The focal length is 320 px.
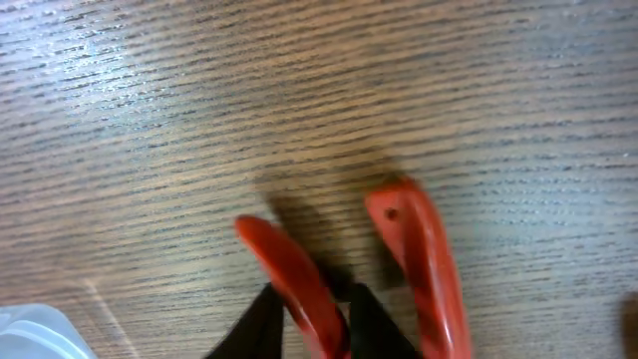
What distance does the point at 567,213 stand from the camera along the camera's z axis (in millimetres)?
87

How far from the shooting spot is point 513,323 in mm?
105

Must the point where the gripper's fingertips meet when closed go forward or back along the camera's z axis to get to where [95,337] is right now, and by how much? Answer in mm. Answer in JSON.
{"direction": "forward", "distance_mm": 20}

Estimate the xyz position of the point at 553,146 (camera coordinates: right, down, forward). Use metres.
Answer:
(0.060, -0.008, 0.080)

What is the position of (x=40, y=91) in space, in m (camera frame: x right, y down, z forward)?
(-0.068, -0.022, 0.079)

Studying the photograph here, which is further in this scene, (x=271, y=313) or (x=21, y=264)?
(x=21, y=264)

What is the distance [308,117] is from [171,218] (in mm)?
50

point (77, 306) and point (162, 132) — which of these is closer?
point (162, 132)

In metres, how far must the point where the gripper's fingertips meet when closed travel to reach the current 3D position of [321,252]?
0.01

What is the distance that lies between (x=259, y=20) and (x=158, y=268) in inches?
3.11

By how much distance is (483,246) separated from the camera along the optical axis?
93mm

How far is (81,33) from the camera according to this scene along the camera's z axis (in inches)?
2.89

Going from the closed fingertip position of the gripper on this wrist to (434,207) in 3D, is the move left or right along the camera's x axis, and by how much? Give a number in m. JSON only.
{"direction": "right", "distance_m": 0.030}

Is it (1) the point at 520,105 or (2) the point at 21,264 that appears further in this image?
(2) the point at 21,264

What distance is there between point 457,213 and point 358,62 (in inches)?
1.93

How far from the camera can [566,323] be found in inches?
4.08

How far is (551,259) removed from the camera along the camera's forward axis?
0.09m

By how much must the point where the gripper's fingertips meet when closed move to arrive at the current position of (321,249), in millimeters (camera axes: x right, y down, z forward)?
(2, -14, 0)

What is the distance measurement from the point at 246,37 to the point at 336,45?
2.0 cm

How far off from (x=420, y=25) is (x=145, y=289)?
110 mm

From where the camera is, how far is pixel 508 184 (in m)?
0.09

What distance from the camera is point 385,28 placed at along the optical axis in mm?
71

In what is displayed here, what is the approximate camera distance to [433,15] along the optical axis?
69mm

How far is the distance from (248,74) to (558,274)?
0.10 meters

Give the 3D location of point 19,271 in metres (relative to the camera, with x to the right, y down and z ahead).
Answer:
(-0.096, 0.030, 0.103)
